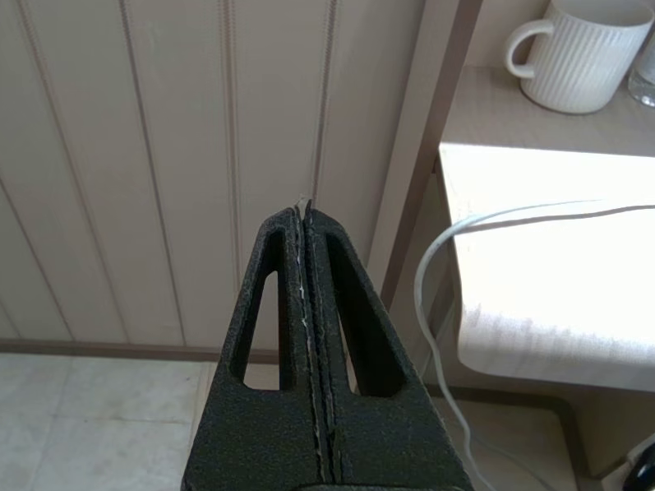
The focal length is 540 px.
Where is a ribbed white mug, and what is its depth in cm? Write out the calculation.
Pixel: (593, 27)
Edges: (533, 20), (625, 72)
Apparent size = √((625 − 533)² + (72 − 20)²) = 106 px
Real size ≈ 10.2 cm
Depth = focal length × real size / apparent size = 540 × 10.2 / 106 = 52.0 cm
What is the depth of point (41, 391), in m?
1.144
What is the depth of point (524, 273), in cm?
41.6
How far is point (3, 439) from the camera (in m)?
1.084
